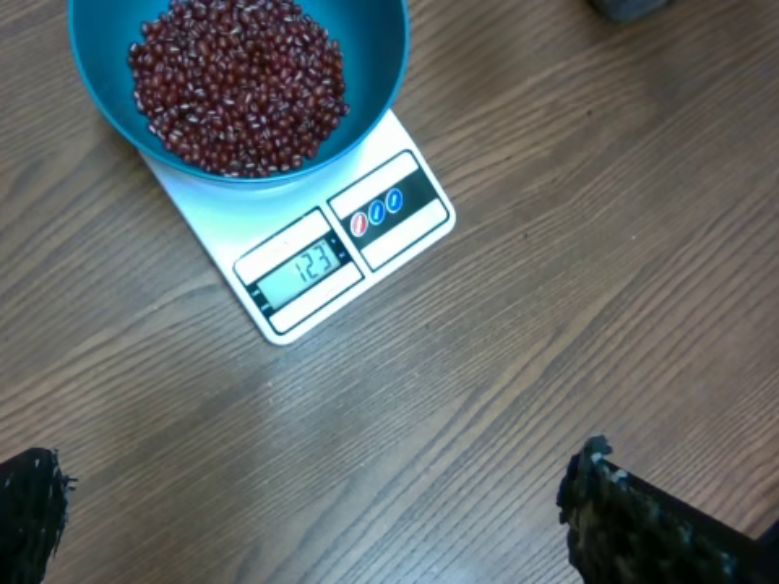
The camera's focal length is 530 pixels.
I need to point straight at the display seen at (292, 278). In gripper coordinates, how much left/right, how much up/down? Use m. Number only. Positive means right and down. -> [-0.018, 0.066]
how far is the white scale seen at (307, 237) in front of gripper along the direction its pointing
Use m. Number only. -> 0.245
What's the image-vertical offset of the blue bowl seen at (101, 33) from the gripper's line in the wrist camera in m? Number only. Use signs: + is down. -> -0.074
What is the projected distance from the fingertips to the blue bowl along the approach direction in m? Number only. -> 0.229
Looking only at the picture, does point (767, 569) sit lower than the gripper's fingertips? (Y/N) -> Y
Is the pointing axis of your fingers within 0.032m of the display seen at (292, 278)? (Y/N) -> N
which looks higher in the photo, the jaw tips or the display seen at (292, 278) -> the display seen at (292, 278)
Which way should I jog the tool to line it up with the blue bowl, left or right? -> left
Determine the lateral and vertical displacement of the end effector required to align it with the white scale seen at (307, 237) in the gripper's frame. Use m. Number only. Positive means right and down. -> [-0.009, 0.043]
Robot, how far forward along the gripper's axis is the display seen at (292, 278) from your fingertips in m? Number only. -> 0.232
